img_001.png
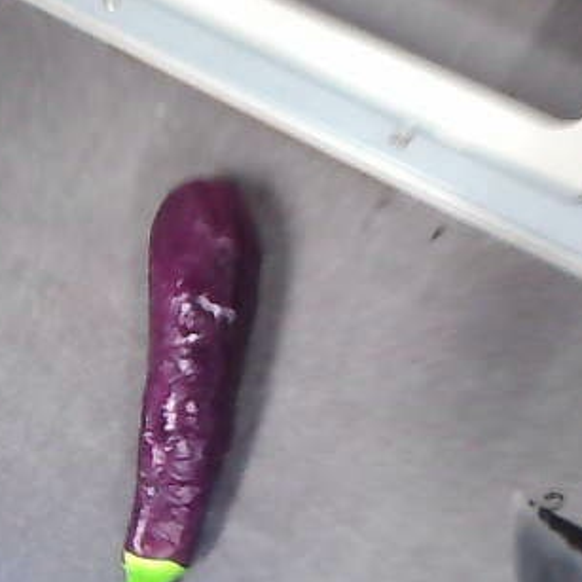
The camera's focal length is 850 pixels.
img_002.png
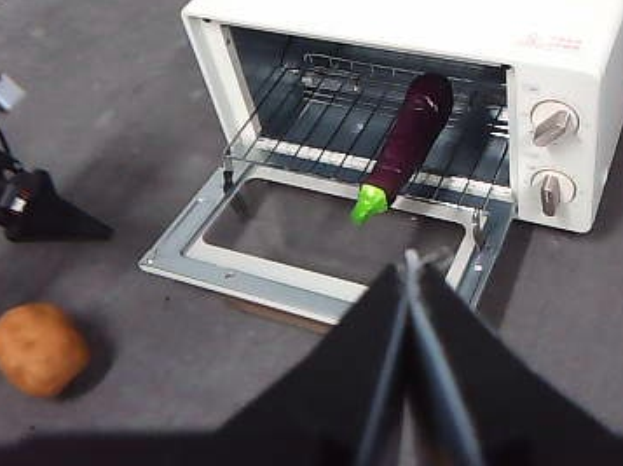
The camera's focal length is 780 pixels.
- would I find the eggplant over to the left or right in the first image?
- left
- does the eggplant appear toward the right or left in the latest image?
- right
